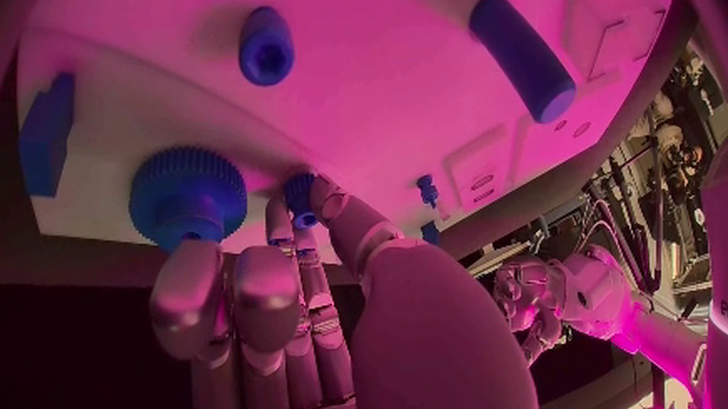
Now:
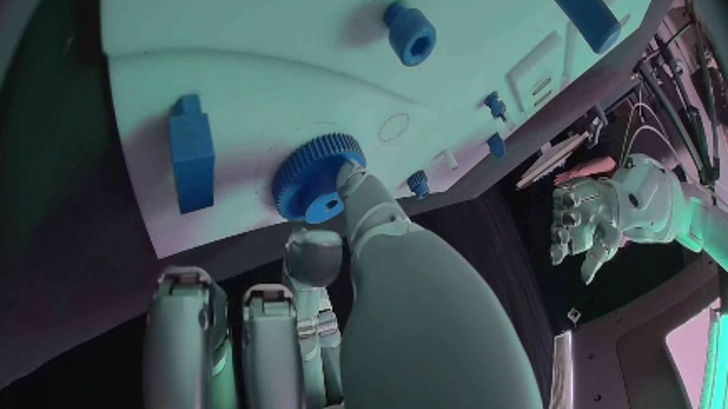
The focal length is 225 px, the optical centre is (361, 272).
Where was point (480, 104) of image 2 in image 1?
[410, 184]
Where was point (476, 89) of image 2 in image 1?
[404, 165]
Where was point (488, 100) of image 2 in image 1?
[420, 182]
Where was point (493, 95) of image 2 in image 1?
[426, 178]
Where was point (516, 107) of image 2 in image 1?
[454, 199]
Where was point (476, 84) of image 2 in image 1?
[403, 158]
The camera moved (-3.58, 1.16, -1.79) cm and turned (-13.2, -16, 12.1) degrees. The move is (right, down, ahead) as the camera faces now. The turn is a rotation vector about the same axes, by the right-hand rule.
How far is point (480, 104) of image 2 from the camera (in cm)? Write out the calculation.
In image 1: (410, 184)
Lens distortion: too large to triangulate
Depth: about 15.4 cm
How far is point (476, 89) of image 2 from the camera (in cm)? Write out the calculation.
In image 1: (404, 165)
Lens distortion: too large to triangulate
Depth: about 13.2 cm
